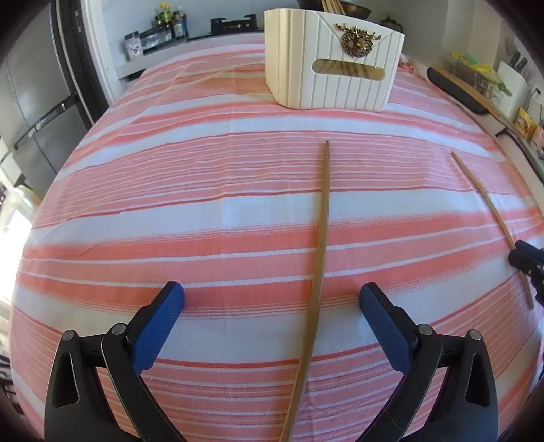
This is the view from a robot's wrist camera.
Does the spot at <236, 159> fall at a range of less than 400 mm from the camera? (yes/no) yes
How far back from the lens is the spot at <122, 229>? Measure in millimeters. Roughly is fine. Looks like 131 mm.
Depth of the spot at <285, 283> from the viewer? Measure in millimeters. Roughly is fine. The spot at <285, 283> sits about 112 mm away.
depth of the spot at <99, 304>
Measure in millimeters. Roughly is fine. The depth is 99 mm.
